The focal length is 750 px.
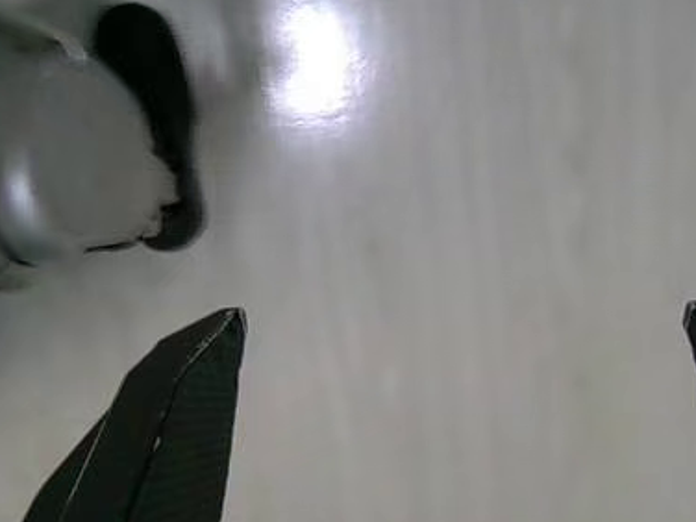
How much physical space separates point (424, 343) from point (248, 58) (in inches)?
11.26

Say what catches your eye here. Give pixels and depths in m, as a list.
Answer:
- pale floor [506, 158]: 0.618 m

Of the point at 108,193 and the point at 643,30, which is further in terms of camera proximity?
the point at 643,30

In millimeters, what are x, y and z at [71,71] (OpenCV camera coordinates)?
(-116, -80, 317)

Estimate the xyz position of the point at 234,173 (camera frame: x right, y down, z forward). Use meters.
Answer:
(-0.090, -0.071, 0.604)

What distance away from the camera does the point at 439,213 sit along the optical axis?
63.1 cm

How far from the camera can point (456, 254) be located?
64.3 centimetres

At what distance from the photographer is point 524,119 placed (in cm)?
60.9

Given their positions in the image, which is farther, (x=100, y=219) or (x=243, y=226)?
(x=243, y=226)

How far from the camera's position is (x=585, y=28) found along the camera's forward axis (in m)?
0.587

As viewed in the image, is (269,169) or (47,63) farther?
(269,169)

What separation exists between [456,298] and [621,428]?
0.714 ft

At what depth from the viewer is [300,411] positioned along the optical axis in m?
0.678

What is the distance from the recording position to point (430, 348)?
2.197ft

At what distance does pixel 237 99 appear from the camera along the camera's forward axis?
1.917 feet

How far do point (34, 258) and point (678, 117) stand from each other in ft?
1.763

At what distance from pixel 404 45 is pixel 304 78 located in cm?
8.3

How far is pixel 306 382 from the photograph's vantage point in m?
0.669
